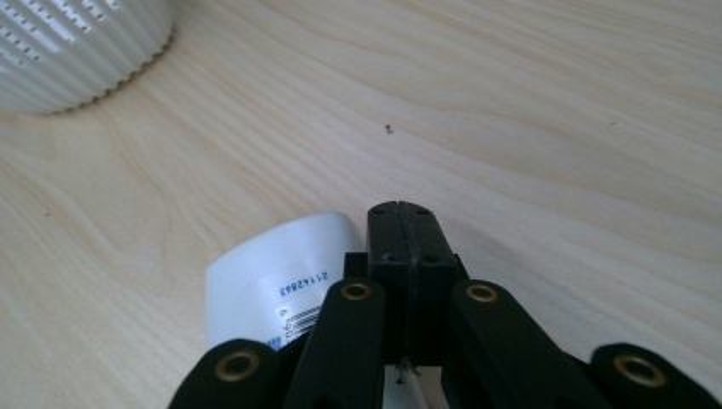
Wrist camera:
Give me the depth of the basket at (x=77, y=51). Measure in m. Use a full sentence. The estimated depth of the basket at (x=77, y=51) from the camera is 0.165 m.
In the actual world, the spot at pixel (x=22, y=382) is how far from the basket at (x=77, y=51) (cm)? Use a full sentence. The actual distance between the spot at pixel (x=22, y=382) and the basket at (x=77, y=51) is close to 13.8 cm.
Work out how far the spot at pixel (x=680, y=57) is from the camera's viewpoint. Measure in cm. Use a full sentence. The z-distance from the camera to the spot at pixel (x=680, y=57) is 15.0 cm.
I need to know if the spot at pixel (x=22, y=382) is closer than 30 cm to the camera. Yep.
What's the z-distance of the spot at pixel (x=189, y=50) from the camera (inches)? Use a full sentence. The range from the camera to the spot at pixel (x=189, y=50) is 7.8 in.
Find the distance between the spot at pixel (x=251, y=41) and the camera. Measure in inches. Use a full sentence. The spot at pixel (x=251, y=41) lies at roughly 7.6 in from the camera.
